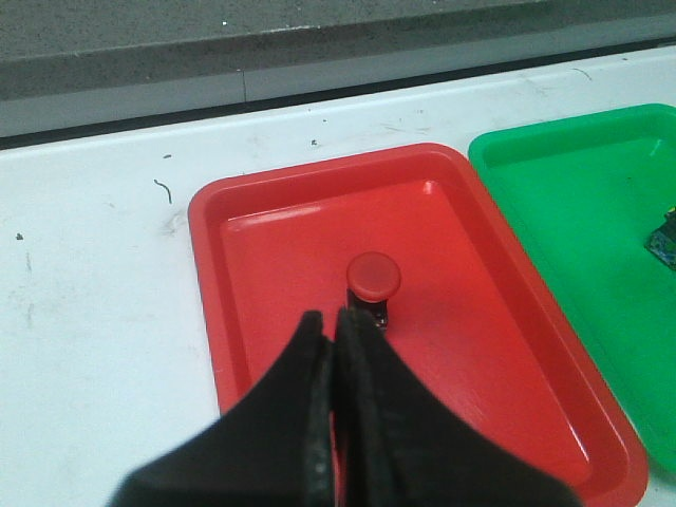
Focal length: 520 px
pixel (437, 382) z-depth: 0.390 m.
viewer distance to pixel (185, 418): 0.366 m.
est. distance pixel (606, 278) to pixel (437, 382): 0.184 m.
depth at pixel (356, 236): 0.469 m.
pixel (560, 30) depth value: 0.592 m.
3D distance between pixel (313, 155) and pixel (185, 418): 0.276 m.
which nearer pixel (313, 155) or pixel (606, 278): Pixel (606, 278).
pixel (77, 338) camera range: 0.399 m.
